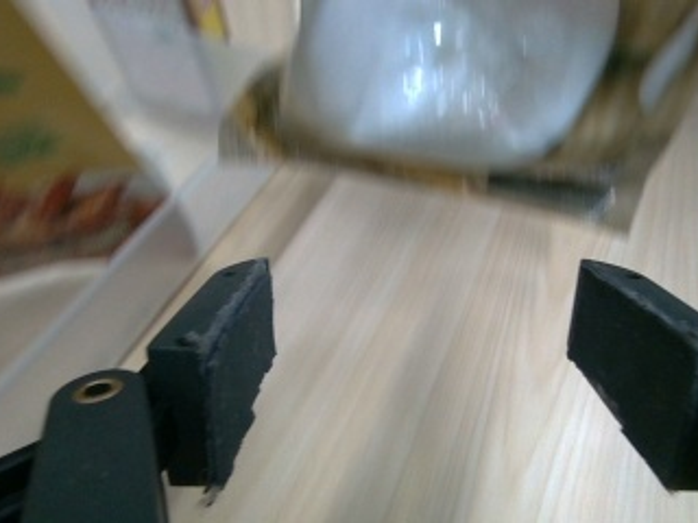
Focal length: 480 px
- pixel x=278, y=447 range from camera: 17.0 cm
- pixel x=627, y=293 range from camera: 8.1 cm
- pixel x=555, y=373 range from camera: 18.5 cm
